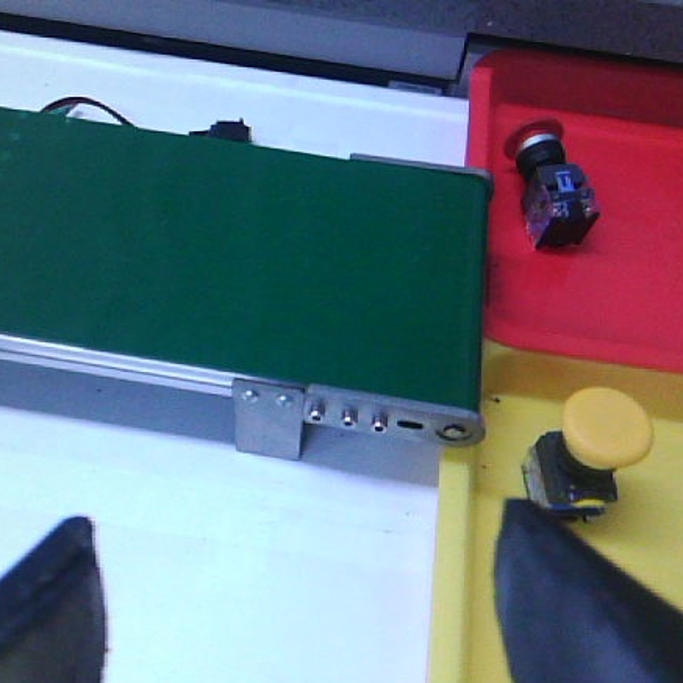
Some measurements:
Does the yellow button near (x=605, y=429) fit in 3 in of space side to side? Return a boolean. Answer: True
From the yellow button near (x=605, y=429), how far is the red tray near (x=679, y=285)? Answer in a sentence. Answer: The segment joining the yellow button near (x=605, y=429) and the red tray near (x=679, y=285) has a length of 7.4 in.
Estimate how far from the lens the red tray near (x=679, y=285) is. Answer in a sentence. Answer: The camera sees the red tray near (x=679, y=285) at a depth of 18.3 in.
